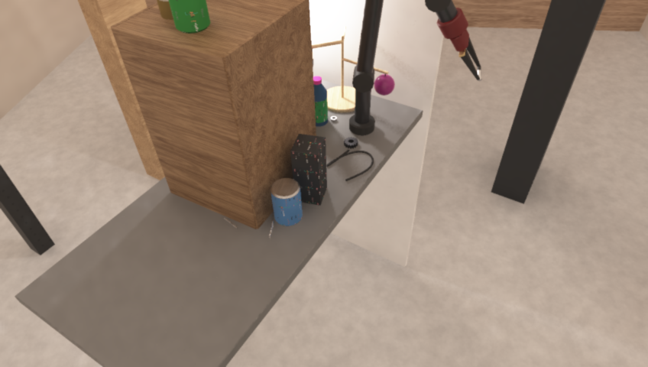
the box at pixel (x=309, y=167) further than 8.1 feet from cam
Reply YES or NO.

NO

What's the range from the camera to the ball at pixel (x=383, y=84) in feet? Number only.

4.7

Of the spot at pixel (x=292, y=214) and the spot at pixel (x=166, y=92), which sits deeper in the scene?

spot at pixel (x=292, y=214)

